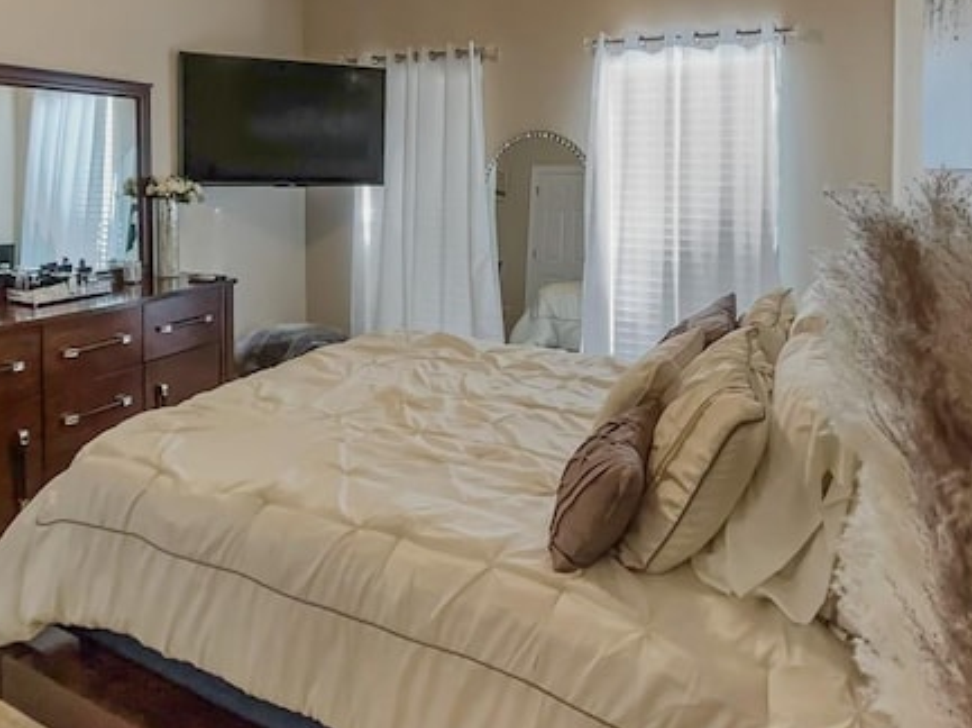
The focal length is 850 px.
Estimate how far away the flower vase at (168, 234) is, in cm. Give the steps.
Edges: (165, 198), (167, 279)
Physical span ~ 38.0 cm
Span in the image = sqrt((167 - 165)**2 + (279 - 198)**2) = 81 px
Depth = focal length * physical span / span in the image = 850 * 38.0 / 81 = 398.8 cm
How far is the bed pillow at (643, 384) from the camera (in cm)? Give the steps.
Edges: (593, 428), (706, 334)
Physical span ~ 31.7 cm
Span in the image = sqrt((706 - 593)**2 + (428 - 334)**2) = 147 px
Depth = focal length * physical span / span in the image = 850 * 31.7 / 147 = 183.3 cm
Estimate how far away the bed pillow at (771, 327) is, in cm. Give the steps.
Edges: (741, 316), (775, 363)
Physical span ~ 16.4 cm
Span in the image = sqrt((775 - 741)**2 + (363 - 316)**2) = 58 px
Depth = focal length * physical span / span in the image = 850 * 16.4 / 58 = 240.3 cm
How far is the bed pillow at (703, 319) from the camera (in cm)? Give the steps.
Edges: (663, 341), (736, 296)
Physical span ~ 26.3 cm
Span in the image = sqrt((736 - 663)**2 + (341 - 296)**2) = 86 px
Depth = focal length * physical span / span in the image = 850 * 26.3 / 86 = 259.9 cm
